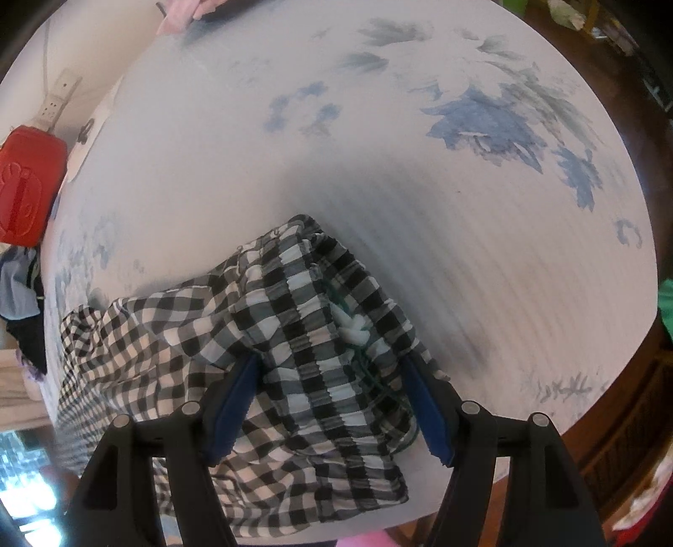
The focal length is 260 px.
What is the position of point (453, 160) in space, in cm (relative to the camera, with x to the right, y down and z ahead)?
(6.9, -7.1, 12.3)

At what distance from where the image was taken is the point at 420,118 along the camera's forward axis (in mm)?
128

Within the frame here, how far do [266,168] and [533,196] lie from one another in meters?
0.168

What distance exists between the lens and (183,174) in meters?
0.175

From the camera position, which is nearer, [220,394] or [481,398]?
[220,394]

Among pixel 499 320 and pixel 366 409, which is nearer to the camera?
pixel 366 409

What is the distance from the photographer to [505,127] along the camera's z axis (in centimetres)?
11.2

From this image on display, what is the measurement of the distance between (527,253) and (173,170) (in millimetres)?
269

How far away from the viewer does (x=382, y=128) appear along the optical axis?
134 millimetres

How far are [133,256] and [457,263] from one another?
26.1cm

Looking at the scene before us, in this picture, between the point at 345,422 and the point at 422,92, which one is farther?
the point at 422,92

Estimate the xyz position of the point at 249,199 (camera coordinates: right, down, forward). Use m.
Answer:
(-0.053, -0.056, 0.155)

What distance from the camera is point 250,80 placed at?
165 millimetres

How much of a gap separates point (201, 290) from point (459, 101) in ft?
0.675

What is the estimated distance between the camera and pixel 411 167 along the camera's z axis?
0.424 feet

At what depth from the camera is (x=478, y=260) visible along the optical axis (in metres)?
0.118

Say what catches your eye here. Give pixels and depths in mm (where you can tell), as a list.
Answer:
- black-and-white checked garment (295, 337): 102 mm
- white drawstring knot (353, 330): 105 mm
- round worktop (421, 189): 128 mm
- red bag (30, 189)

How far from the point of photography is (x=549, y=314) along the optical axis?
10.5 centimetres
